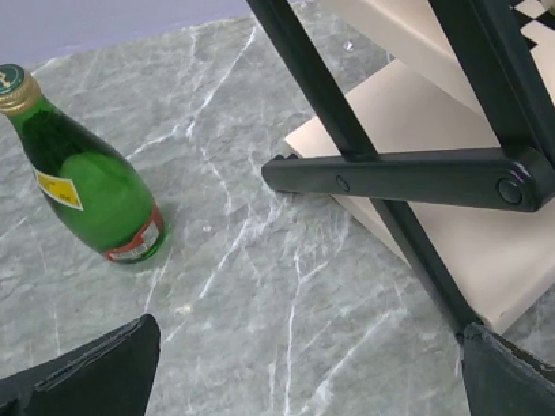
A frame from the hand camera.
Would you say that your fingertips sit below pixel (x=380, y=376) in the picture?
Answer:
No.
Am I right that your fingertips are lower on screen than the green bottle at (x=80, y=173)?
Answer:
Yes.
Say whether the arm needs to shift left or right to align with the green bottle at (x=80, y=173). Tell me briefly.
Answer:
For alignment with the green bottle at (x=80, y=173), the direction of travel is left.
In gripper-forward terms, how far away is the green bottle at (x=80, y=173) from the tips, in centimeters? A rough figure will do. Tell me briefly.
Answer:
The axial distance from the jaws to the green bottle at (x=80, y=173) is 20 centimeters.
